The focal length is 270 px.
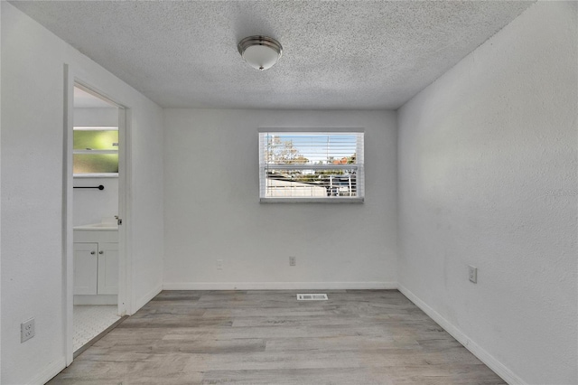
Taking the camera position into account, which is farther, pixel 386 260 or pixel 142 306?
pixel 386 260

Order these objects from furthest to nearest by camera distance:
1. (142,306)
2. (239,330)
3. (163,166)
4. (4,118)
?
(163,166), (142,306), (239,330), (4,118)

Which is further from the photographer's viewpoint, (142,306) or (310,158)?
(310,158)

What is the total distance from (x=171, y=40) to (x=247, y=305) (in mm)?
2563

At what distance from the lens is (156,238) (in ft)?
10.7

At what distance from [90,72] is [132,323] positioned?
2242 mm

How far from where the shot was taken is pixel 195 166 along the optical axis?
345cm

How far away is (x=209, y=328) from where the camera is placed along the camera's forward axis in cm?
245

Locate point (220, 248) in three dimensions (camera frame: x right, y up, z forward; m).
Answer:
(-0.87, -0.72, 3.44)

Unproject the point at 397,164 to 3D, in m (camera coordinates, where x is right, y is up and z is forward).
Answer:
(1.40, 0.37, 3.46)

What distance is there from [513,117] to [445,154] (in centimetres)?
72

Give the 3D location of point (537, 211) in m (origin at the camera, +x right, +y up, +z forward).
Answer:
(1.43, -0.11, 1.54)

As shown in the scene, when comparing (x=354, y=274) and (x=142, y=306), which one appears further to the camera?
(x=354, y=274)

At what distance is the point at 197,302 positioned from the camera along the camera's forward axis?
3041 millimetres

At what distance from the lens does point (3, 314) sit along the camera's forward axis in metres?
1.49

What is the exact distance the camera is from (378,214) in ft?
11.4

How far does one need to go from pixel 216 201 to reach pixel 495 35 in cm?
308

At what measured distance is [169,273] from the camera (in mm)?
3426

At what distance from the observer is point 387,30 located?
1.76 meters

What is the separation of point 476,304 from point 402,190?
156 centimetres

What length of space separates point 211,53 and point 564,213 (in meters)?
2.43

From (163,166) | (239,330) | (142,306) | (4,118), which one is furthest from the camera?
(163,166)

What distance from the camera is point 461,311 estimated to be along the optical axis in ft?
7.21
